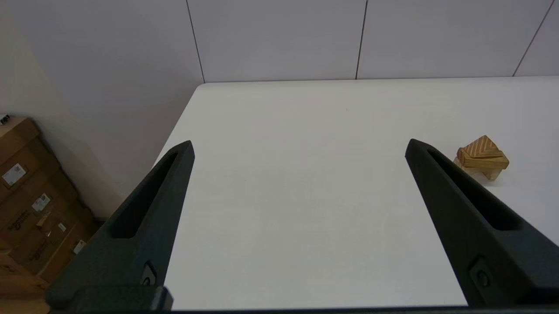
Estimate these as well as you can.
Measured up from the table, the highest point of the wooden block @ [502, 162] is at 0.047 m.
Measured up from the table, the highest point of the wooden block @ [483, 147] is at 0.067 m.
